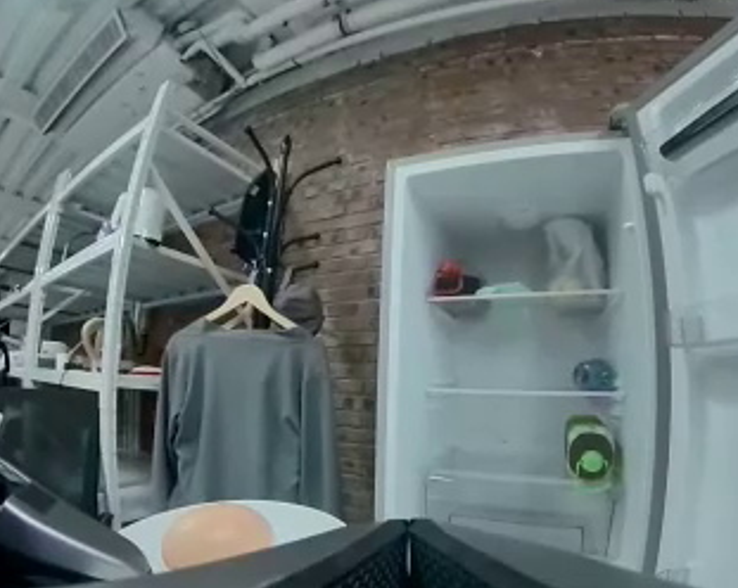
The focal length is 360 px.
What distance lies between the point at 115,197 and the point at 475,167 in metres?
1.705

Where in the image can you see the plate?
(285,520)

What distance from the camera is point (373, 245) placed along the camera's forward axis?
1.387 metres

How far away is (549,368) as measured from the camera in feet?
2.836

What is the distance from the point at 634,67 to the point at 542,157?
97.5cm

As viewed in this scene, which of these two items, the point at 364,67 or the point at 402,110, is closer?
the point at 402,110

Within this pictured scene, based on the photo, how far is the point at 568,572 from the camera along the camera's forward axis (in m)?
0.059

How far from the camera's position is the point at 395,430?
595 mm

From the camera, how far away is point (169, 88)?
3.707 ft

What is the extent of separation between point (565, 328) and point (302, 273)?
742 mm

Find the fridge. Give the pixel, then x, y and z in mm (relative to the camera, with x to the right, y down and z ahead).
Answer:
(516, 349), at (402, 146, 920)

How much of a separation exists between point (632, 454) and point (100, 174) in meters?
1.995

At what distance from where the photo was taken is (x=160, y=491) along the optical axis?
2.589 feet

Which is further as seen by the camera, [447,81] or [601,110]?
[447,81]

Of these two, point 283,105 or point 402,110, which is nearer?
point 402,110

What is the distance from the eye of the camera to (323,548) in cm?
8.0

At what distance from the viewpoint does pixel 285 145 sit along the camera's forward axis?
107.3 cm

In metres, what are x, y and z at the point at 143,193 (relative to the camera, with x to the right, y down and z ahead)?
(-0.779, -0.367, 1.166)

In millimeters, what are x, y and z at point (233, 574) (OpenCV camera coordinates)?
(-32, 61, 64)
